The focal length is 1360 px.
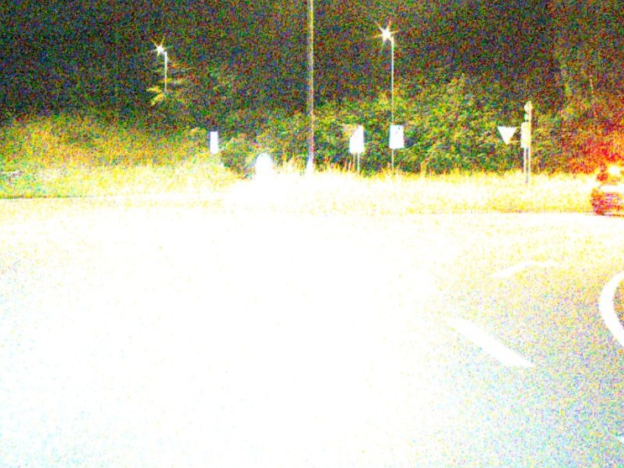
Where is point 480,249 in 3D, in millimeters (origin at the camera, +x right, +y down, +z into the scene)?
(3288, 267, 26899)

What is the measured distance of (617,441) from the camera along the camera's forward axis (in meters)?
7.78

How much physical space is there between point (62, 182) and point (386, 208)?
1295cm

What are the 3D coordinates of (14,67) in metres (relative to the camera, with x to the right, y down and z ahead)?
(-14.80, -7.90, 66.55)

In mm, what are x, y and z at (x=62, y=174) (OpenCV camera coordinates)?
(-8797, -2007, 47265)

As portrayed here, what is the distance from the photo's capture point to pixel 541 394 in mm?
9429

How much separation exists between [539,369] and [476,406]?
6.71ft

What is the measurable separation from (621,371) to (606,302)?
20.7 feet

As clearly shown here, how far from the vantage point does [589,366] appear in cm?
1084

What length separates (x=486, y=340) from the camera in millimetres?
12426

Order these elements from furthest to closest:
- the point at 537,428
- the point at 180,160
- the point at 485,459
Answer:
the point at 180,160
the point at 537,428
the point at 485,459

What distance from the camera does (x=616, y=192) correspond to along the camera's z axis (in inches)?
1810

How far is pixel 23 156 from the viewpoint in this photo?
47.1m

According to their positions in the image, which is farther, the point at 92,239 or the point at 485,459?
the point at 92,239

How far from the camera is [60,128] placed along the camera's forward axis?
5091 cm

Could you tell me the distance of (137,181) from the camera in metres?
52.1

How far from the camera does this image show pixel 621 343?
1261cm

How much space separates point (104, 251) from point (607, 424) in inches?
538

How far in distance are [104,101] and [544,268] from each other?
48127 mm

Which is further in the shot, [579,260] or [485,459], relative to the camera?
[579,260]

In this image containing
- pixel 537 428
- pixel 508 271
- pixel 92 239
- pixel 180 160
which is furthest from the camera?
pixel 180 160

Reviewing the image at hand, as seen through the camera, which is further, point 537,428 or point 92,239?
point 92,239

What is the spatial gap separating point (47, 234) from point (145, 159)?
30.0 m
